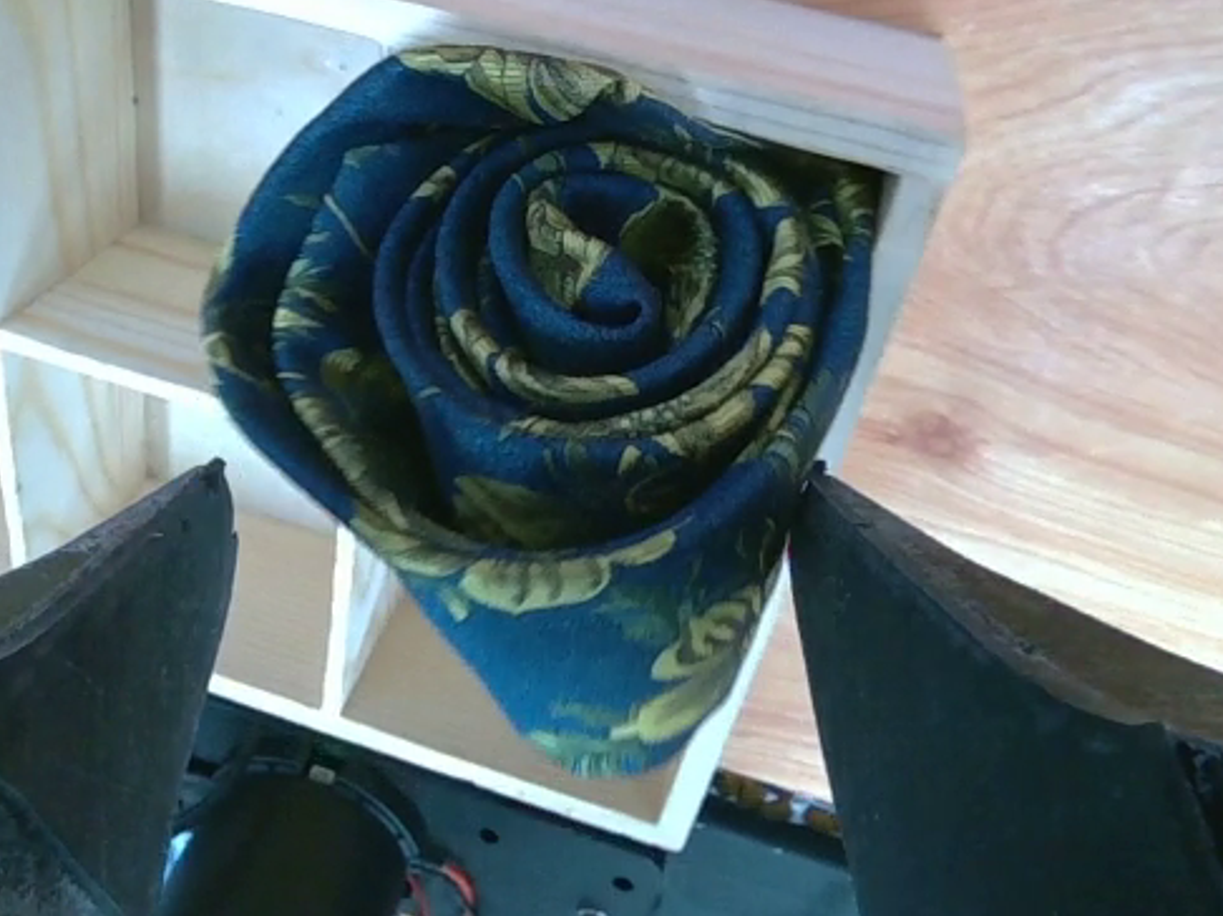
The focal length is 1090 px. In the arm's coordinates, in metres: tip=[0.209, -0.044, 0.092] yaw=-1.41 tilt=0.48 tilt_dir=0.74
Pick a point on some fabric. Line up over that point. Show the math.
Fabric: at (542, 283)
Where the gripper would land: (510, 494)
Error right in the picture: about 0.003 m
Error up in the picture: about 0.029 m
Picture right, in the arm's axes = (cos(yaw), sin(yaw)) = (cos(-1.41), sin(-1.41)) = (0.160, -0.987)
Picture up, in the arm's axes = (-sin(yaw), cos(yaw)) = (0.987, 0.160)
Move = error right * picture right + error up * picture up = 0.003 * (0.160, -0.987) + 0.029 * (0.987, 0.160) = (0.029, 0.002) m
Target = tip + move = (0.209, -0.044) + (0.029, 0.002) = (0.238, -0.042) m
Length of the move = sqrt(0.029^2 + 0.002^2) = 0.029 m
Lined up to begin with (within 0.02 m)? 0.029 >= 0.02, so no
